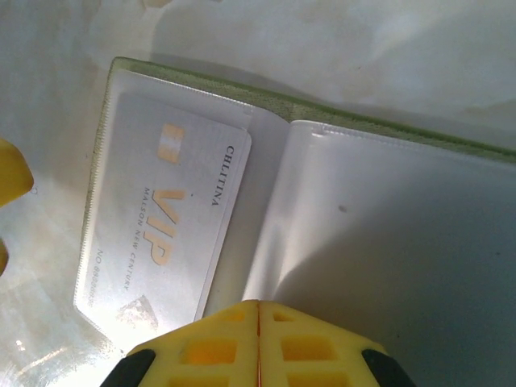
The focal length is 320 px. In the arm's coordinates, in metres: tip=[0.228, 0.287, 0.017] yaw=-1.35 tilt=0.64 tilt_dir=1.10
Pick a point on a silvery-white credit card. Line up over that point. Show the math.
Silvery-white credit card: at (169, 167)
Going straight down, the gripper lands at: (272, 307)
Offset right in the image ≈ -0.029 m
Offset up in the image ≈ 0.044 m
Image right, in the arm's axes = (cos(yaw), sin(yaw)) = (cos(-1.35), sin(-1.35)) = (0.219, -0.976)
Image up, in the arm's axes = (-sin(yaw), cos(yaw)) = (0.976, 0.219)
Move = offset right × image right + offset up × image up = -0.029 × (0.219, -0.976) + 0.044 × (0.976, 0.219) = (0.037, 0.038) m
Goal = tip + move = (0.228, 0.287) + (0.037, 0.038) = (0.265, 0.325) m
Length of the move = √(0.037² + 0.038²) = 0.053 m
Already lined up (within 0.02 m)? 0.053 ≥ 0.02, so no
